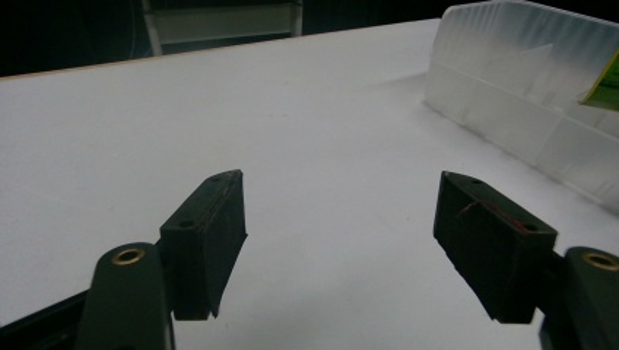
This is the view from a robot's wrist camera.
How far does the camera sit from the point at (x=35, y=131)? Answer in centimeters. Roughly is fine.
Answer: 26
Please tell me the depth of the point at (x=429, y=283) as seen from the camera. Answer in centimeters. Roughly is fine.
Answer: 18
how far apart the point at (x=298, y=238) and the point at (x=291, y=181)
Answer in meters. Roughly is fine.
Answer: 0.05
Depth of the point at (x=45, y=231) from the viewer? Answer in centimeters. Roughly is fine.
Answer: 19
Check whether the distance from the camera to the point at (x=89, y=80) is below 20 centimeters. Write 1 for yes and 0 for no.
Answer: 0
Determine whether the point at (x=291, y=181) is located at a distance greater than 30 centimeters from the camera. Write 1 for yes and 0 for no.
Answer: 0
